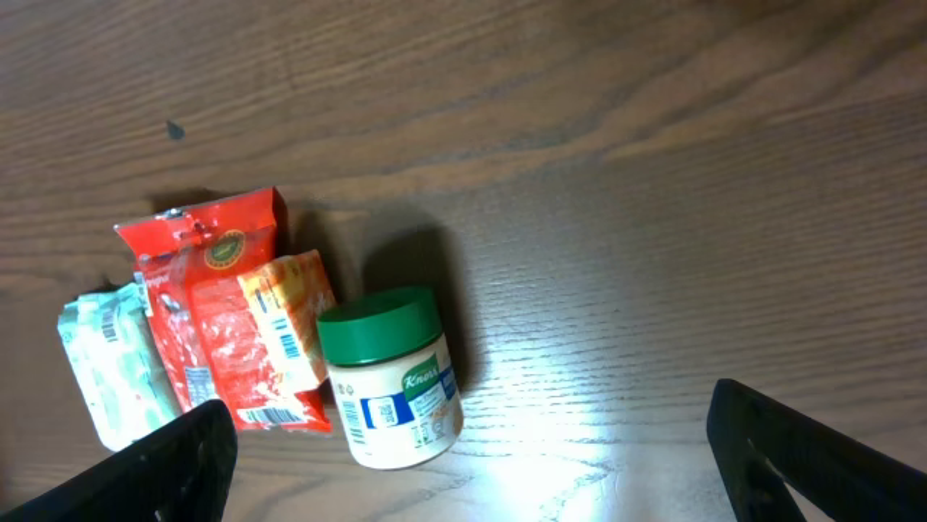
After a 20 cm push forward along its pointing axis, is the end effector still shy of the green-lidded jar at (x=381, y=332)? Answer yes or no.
No.

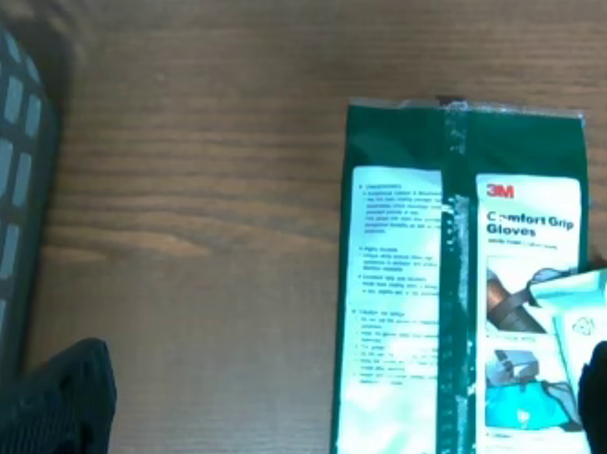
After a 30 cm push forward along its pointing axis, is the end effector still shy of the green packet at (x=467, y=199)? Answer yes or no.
No.

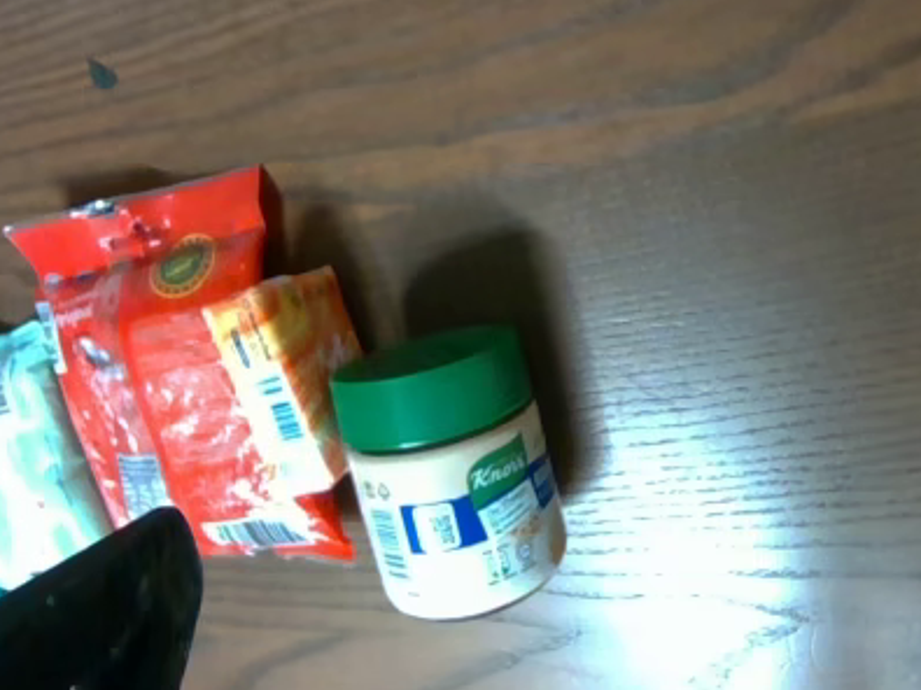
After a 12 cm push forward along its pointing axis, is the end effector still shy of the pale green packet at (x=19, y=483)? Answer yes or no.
Yes.

